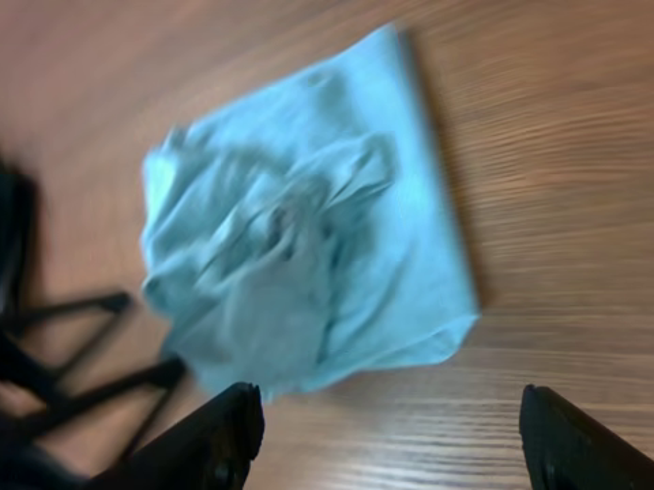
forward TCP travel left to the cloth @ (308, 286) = 0.176 m.
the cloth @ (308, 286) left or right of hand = Left.
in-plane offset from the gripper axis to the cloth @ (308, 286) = Left: 0.054 m and down: 0.072 m.
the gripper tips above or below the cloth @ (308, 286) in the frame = Below.
